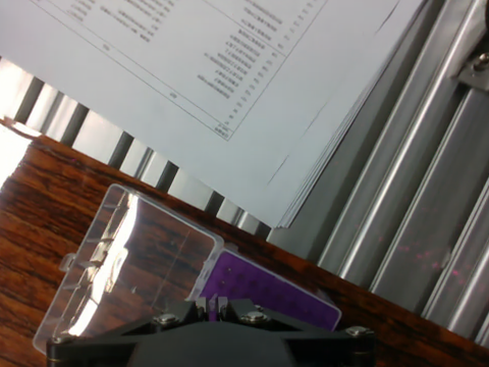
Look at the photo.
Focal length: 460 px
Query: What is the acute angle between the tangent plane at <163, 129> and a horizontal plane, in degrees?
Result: 1°.
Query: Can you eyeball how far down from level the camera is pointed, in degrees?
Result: 88°.
